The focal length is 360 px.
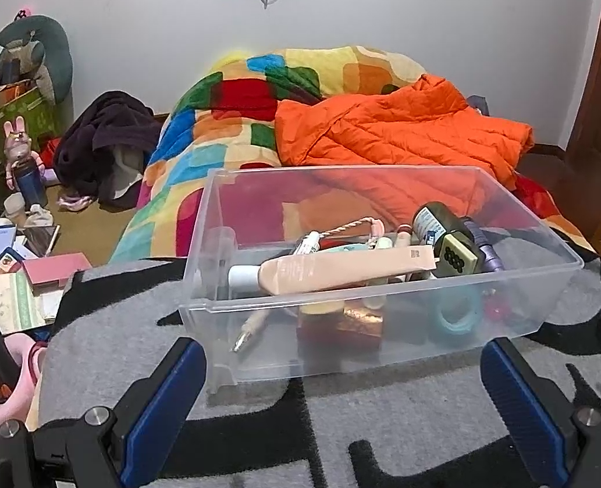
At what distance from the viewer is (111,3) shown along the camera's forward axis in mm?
1231

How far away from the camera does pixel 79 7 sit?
1.192 m

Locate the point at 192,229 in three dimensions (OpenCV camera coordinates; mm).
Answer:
(-145, -19, 465)

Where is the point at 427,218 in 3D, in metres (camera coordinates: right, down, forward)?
(0.112, -0.023, 0.303)

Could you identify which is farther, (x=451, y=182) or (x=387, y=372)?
(x=451, y=182)

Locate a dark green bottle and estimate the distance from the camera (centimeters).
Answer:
(436, 221), 29.4 centimeters

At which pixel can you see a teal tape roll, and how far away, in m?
(457, 317), 0.196 m

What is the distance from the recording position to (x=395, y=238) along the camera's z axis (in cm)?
33.1

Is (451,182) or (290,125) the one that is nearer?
(451,182)

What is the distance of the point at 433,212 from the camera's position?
0.304 meters

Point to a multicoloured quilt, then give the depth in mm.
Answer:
[227,111], 772 mm

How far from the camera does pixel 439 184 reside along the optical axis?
1.054 feet

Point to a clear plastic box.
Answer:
(222, 332)

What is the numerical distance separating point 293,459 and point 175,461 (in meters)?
0.066

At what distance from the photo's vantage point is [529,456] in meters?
0.063

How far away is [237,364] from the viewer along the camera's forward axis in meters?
0.193

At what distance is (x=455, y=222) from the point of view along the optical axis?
0.291 meters

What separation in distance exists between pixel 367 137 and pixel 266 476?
0.548 metres

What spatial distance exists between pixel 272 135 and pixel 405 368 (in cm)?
61.4

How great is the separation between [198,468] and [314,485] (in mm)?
63

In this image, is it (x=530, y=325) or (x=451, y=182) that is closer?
(x=530, y=325)

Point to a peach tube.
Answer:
(344, 267)
